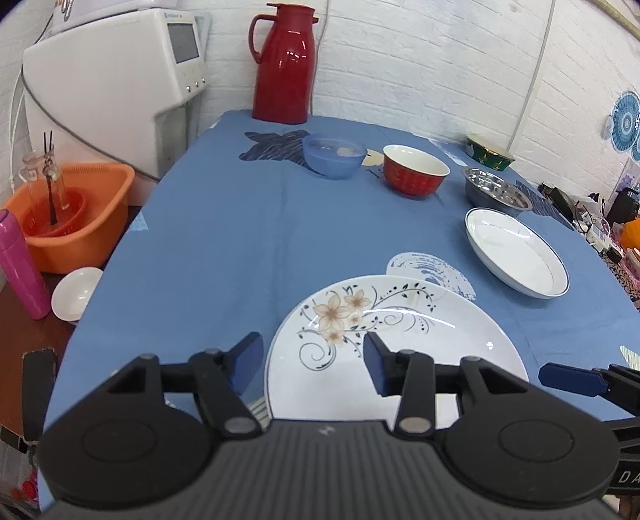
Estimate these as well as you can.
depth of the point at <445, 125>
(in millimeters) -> The camera is separated from the point at <445, 125> by 793 mm.
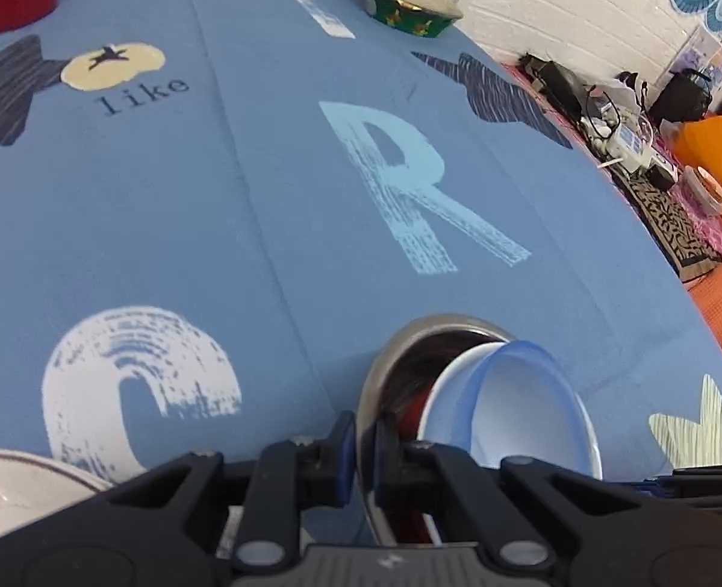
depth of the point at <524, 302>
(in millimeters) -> The camera is separated from the point at <524, 302> by 319 mm.
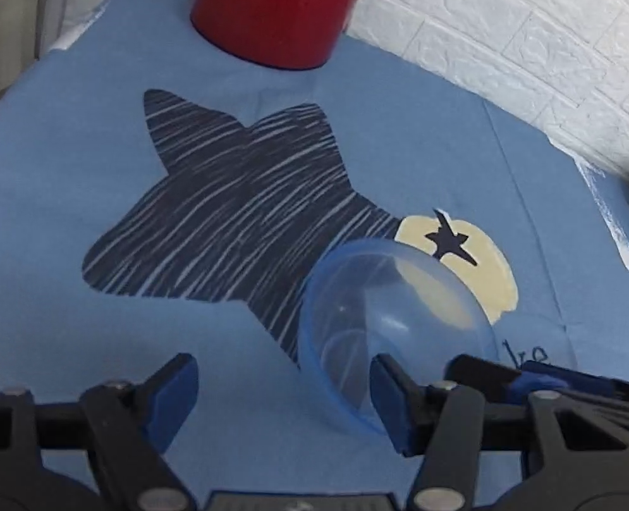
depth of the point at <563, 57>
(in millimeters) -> The camera is separated from the point at <563, 57> by 474 mm.
